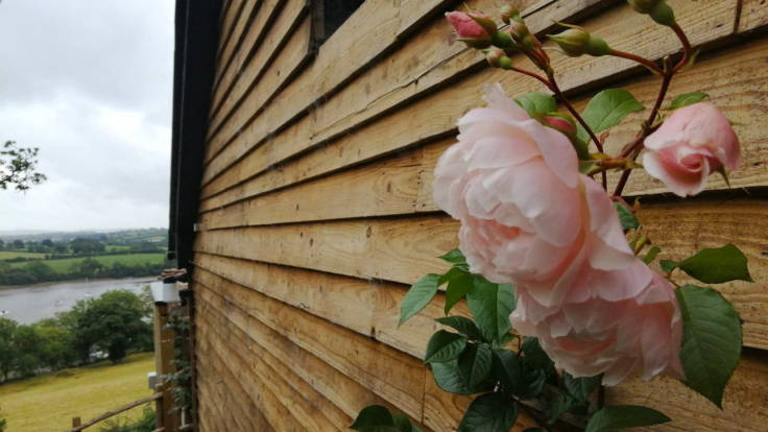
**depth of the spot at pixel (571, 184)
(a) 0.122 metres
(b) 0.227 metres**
b

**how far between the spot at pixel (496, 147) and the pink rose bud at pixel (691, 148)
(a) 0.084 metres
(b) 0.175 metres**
a

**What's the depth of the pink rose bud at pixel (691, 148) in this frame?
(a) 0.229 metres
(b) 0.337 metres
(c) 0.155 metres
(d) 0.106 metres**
a

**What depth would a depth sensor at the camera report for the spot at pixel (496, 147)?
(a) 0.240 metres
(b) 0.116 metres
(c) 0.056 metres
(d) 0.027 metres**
a

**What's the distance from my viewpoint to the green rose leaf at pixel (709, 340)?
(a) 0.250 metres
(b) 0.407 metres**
a

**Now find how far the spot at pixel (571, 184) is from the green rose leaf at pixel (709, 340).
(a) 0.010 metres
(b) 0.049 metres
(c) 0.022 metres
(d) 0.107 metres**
d

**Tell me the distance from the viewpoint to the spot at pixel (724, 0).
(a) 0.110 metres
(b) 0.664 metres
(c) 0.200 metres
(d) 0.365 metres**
d

